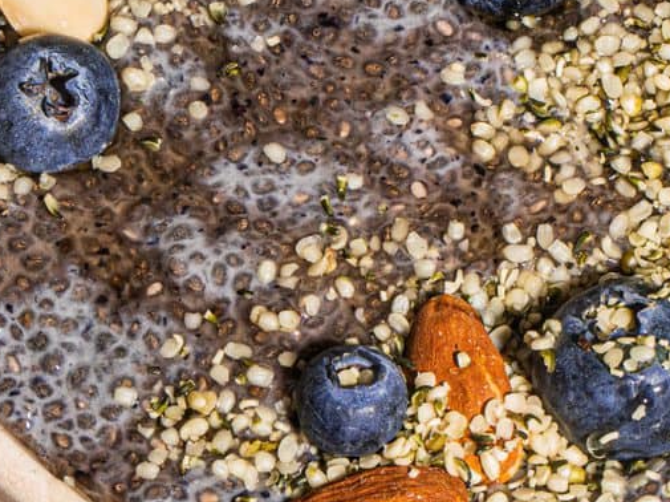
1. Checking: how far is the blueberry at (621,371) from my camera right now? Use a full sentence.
The scene depth at the blueberry at (621,371) is 14 inches.
